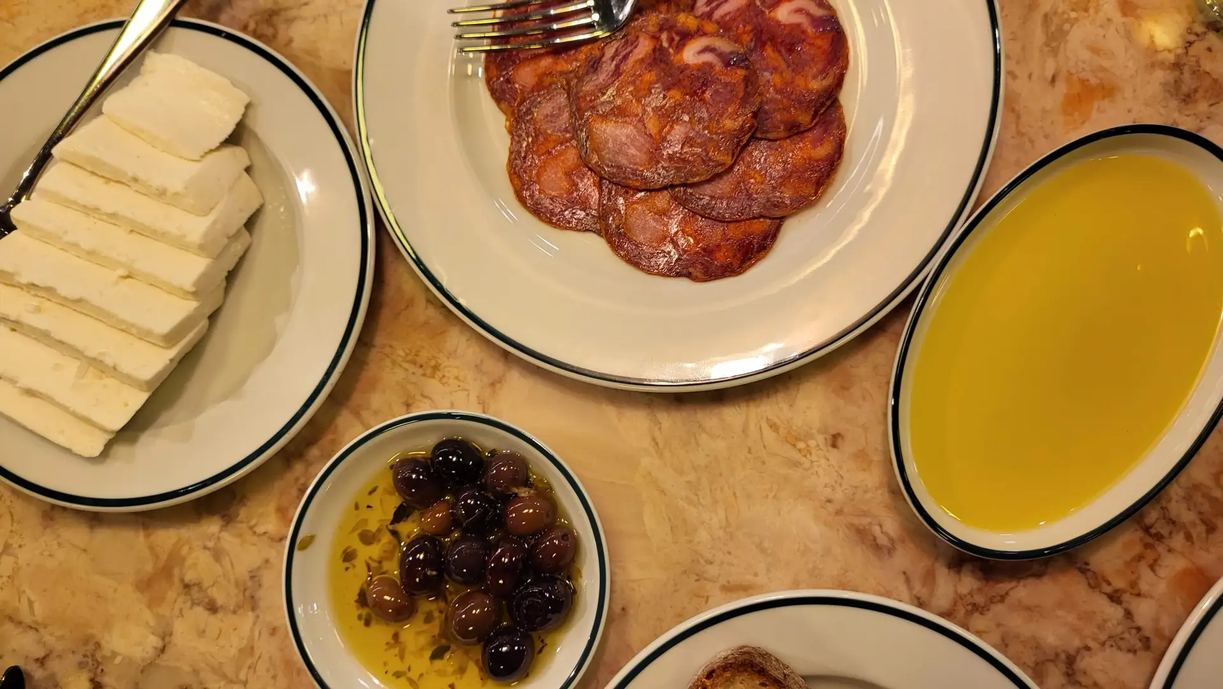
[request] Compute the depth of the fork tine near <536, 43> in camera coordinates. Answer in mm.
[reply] The fork tine near <536, 43> sits 298 mm from the camera.
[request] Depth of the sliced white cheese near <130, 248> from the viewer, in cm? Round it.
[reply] The camera is separated from the sliced white cheese near <130, 248> by 29 cm.
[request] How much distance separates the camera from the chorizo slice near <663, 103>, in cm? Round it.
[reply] The z-distance from the camera to the chorizo slice near <663, 103> is 29 cm.
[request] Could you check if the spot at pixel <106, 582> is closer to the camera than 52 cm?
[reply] yes
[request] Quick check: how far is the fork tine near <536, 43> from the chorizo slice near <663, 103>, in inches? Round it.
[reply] Measured in 3D, the distance from the fork tine near <536, 43> to the chorizo slice near <663, 103> is 2 in.
